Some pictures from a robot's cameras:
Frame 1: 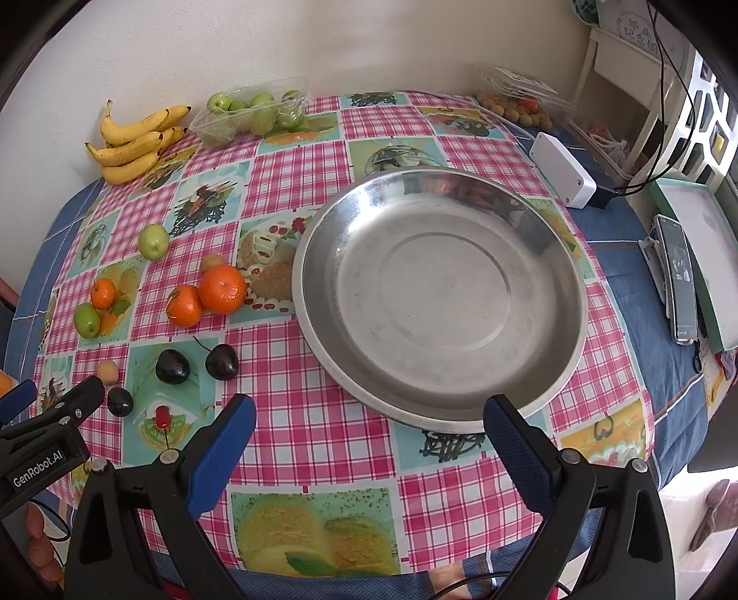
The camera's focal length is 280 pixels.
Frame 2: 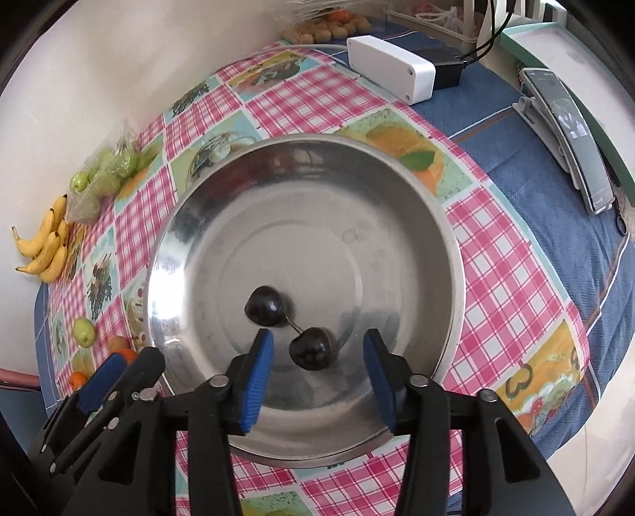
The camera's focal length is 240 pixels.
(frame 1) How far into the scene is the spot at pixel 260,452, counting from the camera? 7 inches
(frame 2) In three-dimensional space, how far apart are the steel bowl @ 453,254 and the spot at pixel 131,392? 7 inches
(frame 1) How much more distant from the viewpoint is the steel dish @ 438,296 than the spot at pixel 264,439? 2 inches
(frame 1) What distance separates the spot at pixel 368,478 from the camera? 6 inches
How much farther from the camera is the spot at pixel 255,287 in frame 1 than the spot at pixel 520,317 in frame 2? 4 inches
